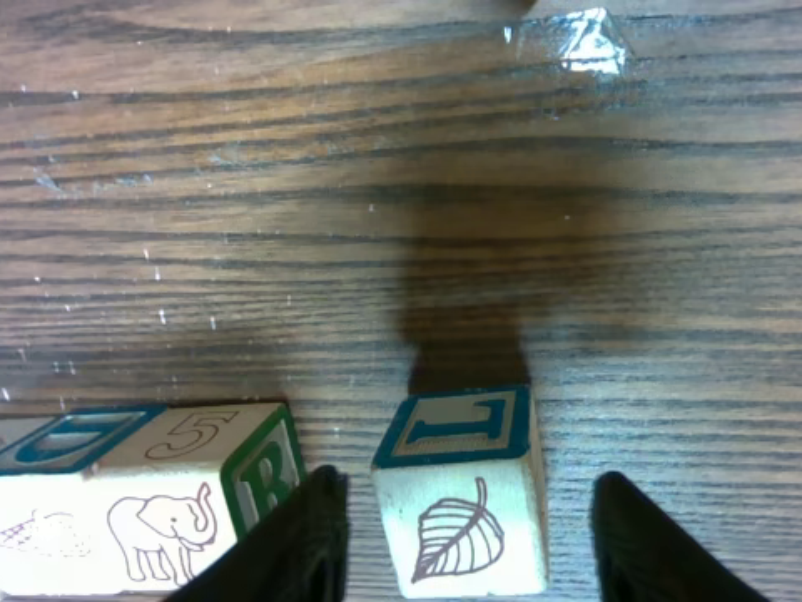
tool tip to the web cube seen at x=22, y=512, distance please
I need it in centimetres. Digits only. 9.8
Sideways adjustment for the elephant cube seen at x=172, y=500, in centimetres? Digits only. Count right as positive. -6.1
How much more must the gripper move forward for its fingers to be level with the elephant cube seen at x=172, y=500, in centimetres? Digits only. 0.8
